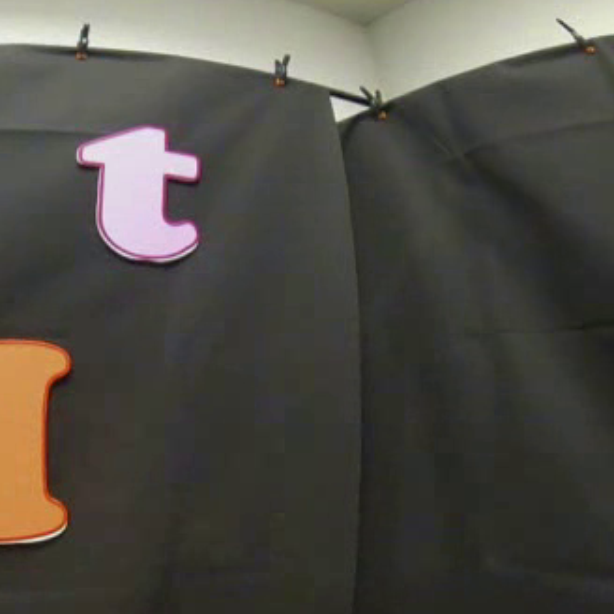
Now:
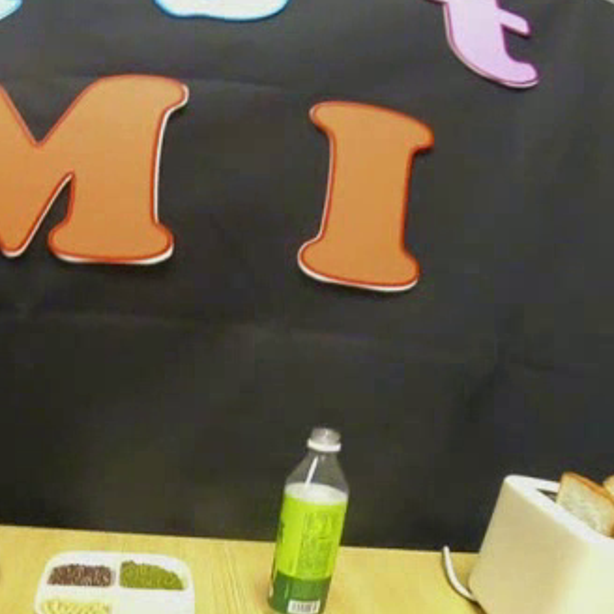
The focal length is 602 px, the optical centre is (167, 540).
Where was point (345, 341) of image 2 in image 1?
[4, 591]
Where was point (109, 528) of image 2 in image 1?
out of view
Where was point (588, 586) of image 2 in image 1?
out of view
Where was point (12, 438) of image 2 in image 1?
out of view
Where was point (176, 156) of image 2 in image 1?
out of view
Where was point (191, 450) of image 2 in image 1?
out of view
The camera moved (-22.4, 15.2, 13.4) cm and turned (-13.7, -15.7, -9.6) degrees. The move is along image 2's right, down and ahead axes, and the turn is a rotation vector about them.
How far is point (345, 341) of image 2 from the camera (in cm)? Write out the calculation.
Match in image 1: (4, 591)
Lens distortion: too large to triangulate
Estimated depth ≈ 72.1 cm
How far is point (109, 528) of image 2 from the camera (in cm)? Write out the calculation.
Match in image 1: out of view, so can't triangulate
Estimated depth ≈ 83.0 cm
